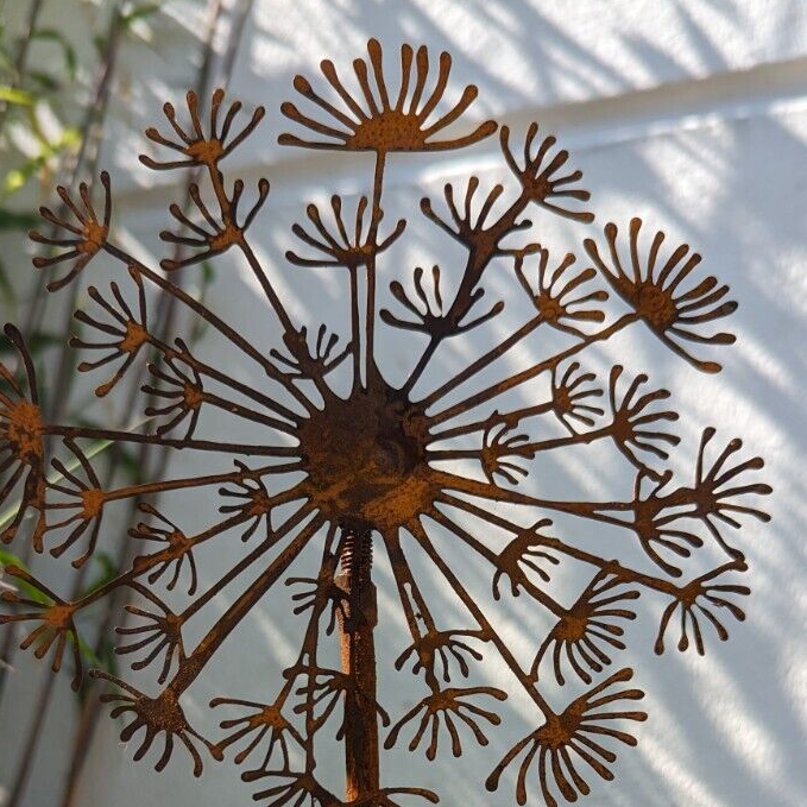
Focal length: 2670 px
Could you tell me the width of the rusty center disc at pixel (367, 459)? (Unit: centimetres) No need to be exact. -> Roughly 4 cm
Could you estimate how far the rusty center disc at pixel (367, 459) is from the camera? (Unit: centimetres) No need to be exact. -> Roughly 70 cm
